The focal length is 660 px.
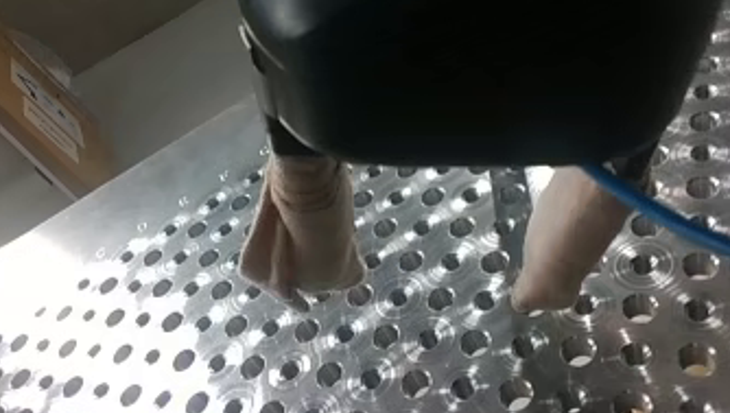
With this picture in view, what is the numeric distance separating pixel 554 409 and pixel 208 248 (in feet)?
0.491

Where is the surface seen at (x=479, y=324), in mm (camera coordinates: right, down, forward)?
(33, 34, 187)

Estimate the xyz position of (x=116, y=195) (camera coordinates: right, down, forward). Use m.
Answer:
(-0.113, -0.005, 0.312)

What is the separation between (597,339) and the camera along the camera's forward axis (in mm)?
169

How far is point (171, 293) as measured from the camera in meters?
0.250

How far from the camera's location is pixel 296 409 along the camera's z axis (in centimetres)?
19.3

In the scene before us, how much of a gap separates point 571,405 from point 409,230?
0.084m

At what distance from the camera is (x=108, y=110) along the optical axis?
1.973 meters

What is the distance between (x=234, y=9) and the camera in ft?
7.031

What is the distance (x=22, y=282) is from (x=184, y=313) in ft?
0.317

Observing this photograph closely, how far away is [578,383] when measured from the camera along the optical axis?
0.164m

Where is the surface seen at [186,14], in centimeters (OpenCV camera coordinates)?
(-58.8, -63.7, 227.8)

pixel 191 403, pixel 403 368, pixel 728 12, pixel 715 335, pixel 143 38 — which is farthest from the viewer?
pixel 143 38

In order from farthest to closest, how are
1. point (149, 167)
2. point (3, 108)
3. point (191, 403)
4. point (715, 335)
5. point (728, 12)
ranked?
point (3, 108), point (149, 167), point (728, 12), point (191, 403), point (715, 335)

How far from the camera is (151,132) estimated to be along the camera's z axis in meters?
1.780

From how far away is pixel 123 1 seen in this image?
2243 millimetres

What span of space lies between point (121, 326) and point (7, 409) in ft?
0.155

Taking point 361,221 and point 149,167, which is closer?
point 361,221

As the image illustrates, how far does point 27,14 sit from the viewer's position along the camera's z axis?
83.30 inches

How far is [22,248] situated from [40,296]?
42 mm

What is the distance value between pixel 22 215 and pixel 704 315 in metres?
1.468

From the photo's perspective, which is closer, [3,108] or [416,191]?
[416,191]

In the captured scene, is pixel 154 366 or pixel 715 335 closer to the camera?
pixel 715 335
